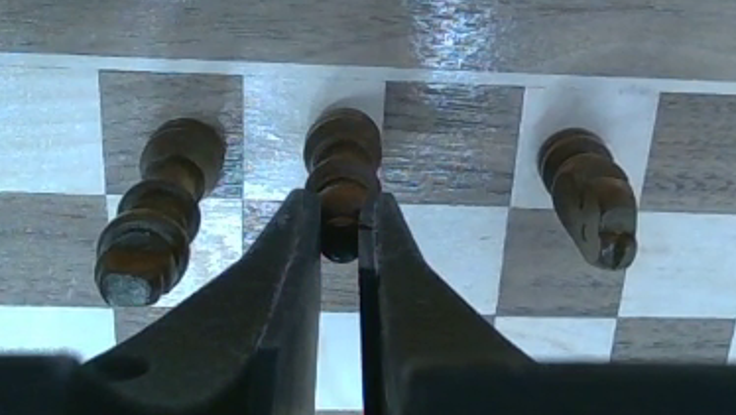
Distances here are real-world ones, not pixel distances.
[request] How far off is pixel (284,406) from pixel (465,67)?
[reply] 12.0cm
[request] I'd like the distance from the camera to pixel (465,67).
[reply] 18.1cm
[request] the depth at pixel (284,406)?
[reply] 7.4cm
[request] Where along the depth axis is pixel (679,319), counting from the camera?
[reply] 21.5cm
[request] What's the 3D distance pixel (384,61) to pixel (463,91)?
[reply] 1.9cm
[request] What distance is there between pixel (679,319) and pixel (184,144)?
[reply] 12.9cm
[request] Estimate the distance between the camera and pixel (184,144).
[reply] 17.8cm
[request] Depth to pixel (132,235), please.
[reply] 14.5cm
